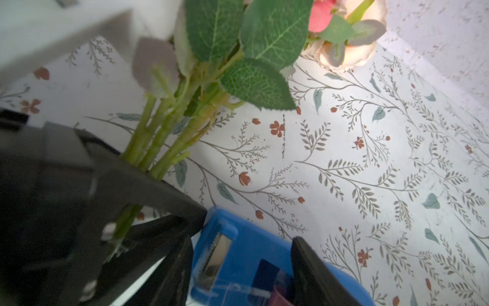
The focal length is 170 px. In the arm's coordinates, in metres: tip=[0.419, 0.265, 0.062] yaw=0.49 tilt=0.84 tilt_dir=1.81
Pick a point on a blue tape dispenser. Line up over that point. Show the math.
Blue tape dispenser: at (245, 271)
Going straight down, the gripper lands at: (237, 243)
Offset right in the picture ~ 0.006 m
Offset up in the picture ~ -0.014 m
Picture right, in the arm's axes = (cos(yaw), sin(yaw)) = (cos(0.49), sin(0.49)) = (0.882, 0.471)
Picture up, in the arm's axes = (-sin(yaw), cos(yaw)) = (-0.471, 0.882)
Move = offset right * picture right + offset up * picture up = 0.006 * (0.882, 0.471) + (-0.014) * (-0.471, 0.882) = (0.012, -0.010) m
Goal = tip + move = (0.419, 0.265) + (0.012, -0.010) = (0.431, 0.255) m
Distance to move = sqrt(0.012**2 + (-0.010)**2) = 0.016 m
Lined up to begin with (within 0.02 m)? 0.016 < 0.02, so yes
